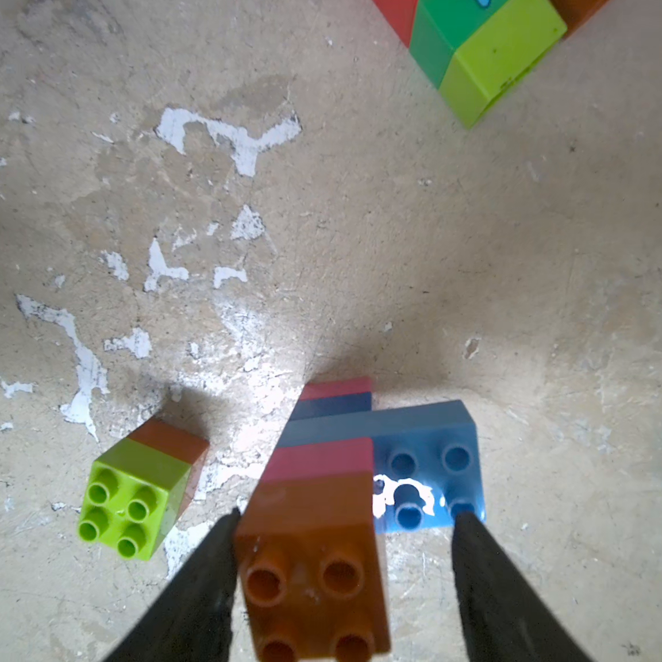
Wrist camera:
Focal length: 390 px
[request] Would shifting the gripper slightly leftward, as seen by the camera, bring it nearer to the lime brick seen at (137, 478)?
[reply] yes
[request] When the lego seen at (516, 35) is spotted before the lime brick seen at (137, 478) during a straight side-to-side glance across the photo, toward which side, right or left, is the glance moving?
[reply] left
[request] A vertical line starts at the photo's centre and slides sideways. To cross the lego seen at (516, 35) before reaching a side edge, which way should it slide, left or right?
[reply] right
[request] Scanning the photo bottom row first and moving up, which gets encountered earlier, the lime brick seen at (137, 478) or the lego seen at (516, 35)?
[reply] the lime brick
